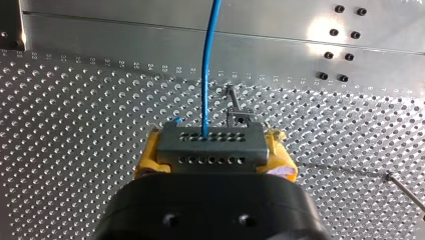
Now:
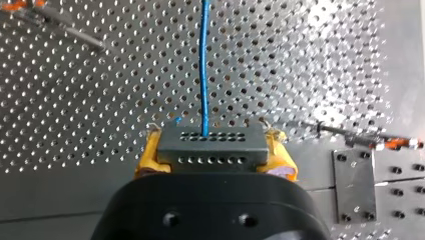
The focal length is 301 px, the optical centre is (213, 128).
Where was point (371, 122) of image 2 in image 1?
out of view
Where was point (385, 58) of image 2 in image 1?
out of view
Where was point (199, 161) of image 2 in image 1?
moved
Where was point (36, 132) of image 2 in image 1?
out of view
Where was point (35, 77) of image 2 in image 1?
out of view
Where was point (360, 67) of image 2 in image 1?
out of view
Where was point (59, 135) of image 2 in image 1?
out of view
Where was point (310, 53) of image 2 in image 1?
out of view
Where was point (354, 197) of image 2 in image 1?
out of view
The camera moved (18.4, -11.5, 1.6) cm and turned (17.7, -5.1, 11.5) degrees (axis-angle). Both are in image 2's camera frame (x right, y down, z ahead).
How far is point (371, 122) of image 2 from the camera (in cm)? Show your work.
In image 1: out of view, so can't triangulate
Depth by eye: about 41.5 cm
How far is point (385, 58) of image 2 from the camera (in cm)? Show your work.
In image 1: out of view, so can't triangulate
Depth by eye: about 40.3 cm
